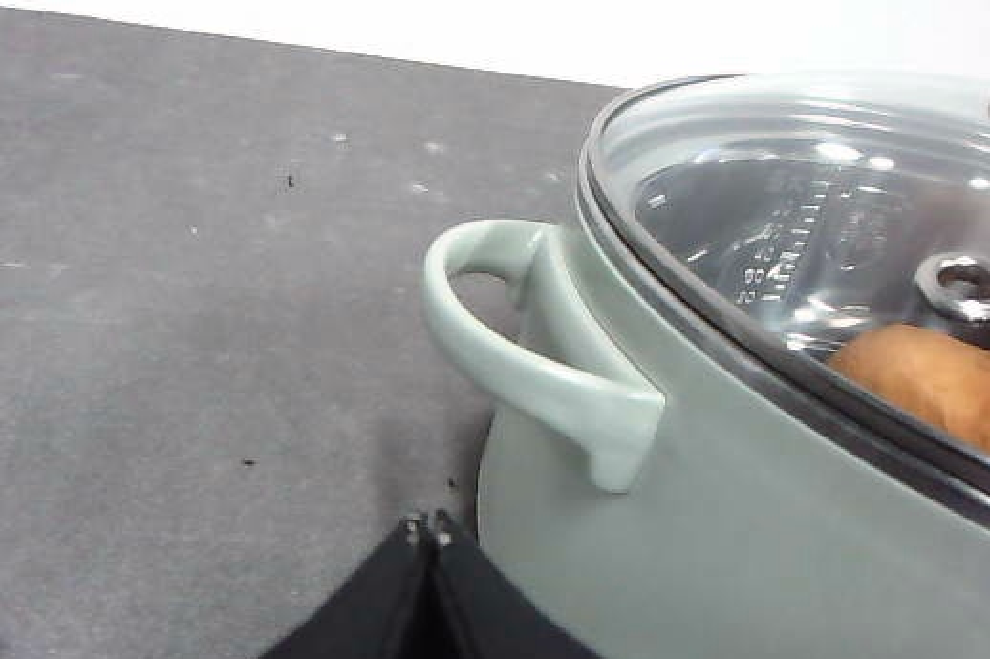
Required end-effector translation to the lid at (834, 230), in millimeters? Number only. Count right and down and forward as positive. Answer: (+141, -9, +184)
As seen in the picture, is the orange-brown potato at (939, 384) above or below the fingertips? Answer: above
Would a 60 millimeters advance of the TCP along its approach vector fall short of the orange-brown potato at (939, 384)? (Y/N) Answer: Y
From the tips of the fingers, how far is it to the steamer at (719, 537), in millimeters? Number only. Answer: 63
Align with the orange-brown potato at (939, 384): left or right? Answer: right
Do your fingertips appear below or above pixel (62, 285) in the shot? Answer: below
